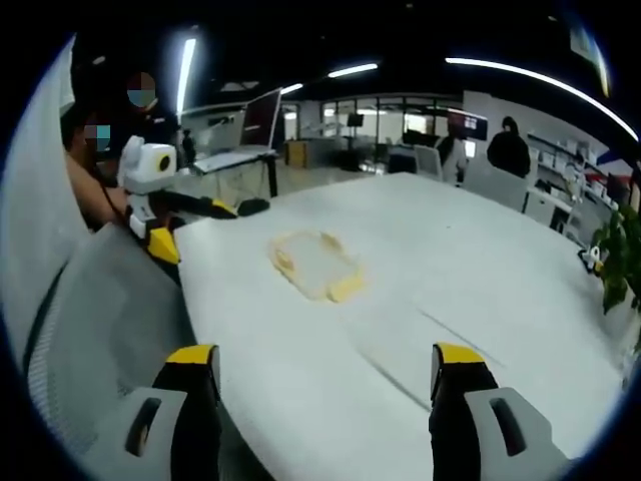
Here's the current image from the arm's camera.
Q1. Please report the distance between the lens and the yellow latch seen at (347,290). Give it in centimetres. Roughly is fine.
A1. 30 cm

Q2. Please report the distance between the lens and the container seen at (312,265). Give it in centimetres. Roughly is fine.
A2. 36 cm

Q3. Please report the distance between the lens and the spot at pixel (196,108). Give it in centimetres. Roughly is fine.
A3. 397 cm

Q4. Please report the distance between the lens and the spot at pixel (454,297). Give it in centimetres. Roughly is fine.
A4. 28 cm

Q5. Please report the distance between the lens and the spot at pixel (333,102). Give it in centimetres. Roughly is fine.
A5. 518 cm

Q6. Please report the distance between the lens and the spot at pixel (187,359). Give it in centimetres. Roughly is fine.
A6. 8 cm

